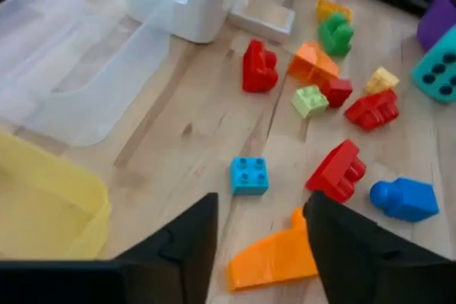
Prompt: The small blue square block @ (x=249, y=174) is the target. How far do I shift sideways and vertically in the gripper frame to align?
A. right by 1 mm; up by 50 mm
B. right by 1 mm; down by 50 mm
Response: B

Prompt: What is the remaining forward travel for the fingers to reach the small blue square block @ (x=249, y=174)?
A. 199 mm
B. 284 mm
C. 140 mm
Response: C

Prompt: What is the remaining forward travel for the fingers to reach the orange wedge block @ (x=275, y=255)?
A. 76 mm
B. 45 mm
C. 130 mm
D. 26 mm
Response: A

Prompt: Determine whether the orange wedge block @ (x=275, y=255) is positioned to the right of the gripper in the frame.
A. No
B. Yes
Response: B

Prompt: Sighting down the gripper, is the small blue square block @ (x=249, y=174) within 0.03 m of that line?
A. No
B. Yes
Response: A

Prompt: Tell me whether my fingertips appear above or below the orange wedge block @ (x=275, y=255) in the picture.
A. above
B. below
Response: A

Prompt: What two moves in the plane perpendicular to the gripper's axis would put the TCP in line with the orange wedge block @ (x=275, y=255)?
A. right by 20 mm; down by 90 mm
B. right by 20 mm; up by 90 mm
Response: A

